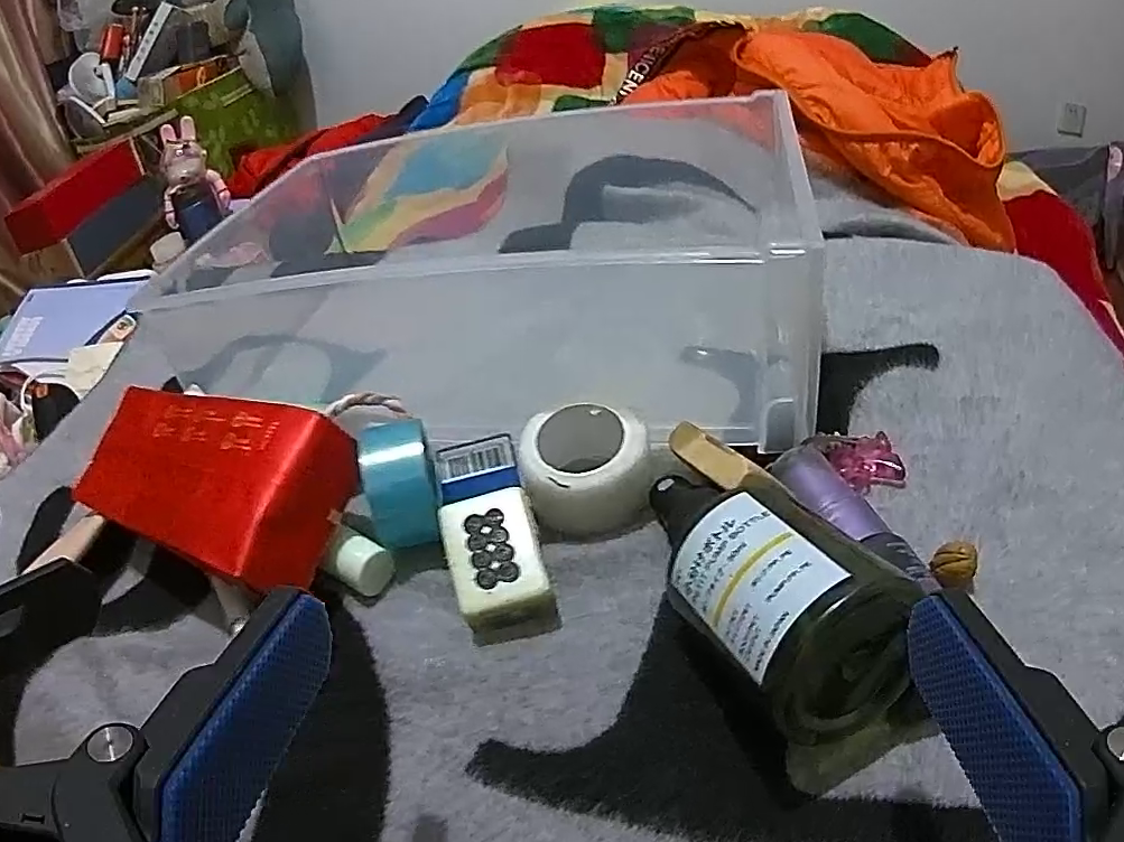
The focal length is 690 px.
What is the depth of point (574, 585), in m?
0.19
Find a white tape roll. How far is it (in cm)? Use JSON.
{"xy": [590, 466], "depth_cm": 20.8}
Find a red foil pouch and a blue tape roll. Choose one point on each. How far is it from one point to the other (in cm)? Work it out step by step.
Red foil pouch: pixel (220, 477), depth ≈ 18.5 cm
Blue tape roll: pixel (399, 483), depth ≈ 19.0 cm
Offset across the image ≈ 5.8 cm
Depth offset = 19.0 - 18.5 = 0.5 cm
Total distance = sqrt(offset across the image^2 + depth offset^2) = sqrt(5.8^2 + 0.5^2) = 5.8 cm
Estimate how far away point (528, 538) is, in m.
0.18
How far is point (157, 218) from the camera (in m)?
1.17
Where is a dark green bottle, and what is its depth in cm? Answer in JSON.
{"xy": [786, 601], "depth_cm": 12.6}
